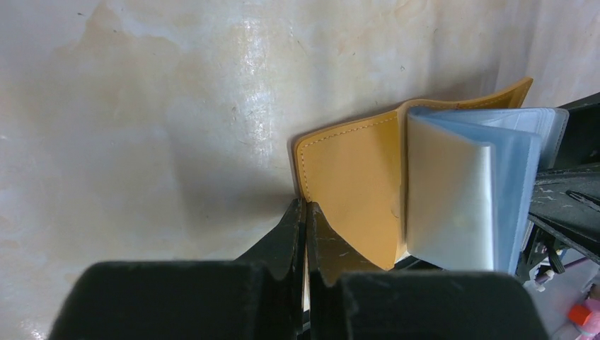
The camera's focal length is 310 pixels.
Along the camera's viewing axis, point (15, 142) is 8.7 centimetres out.
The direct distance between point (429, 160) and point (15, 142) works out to 16.5 centimetres.
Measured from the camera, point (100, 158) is 10.0 centimetres away.
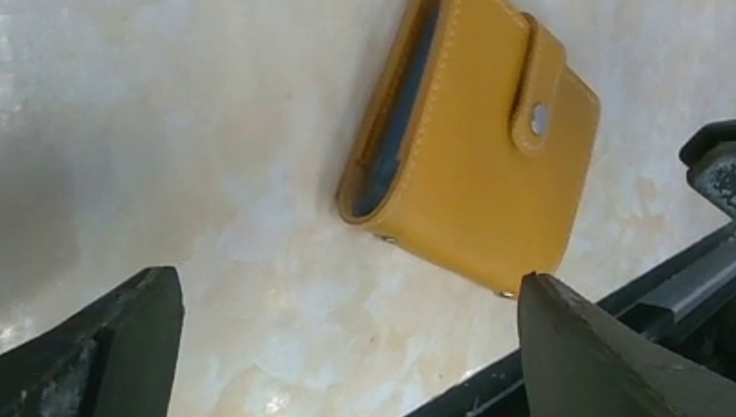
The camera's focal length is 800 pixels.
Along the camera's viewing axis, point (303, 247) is 20.6 centimetres out.
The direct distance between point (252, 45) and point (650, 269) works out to 28.9 centimetres.
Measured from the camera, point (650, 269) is 40.4 centimetres away.
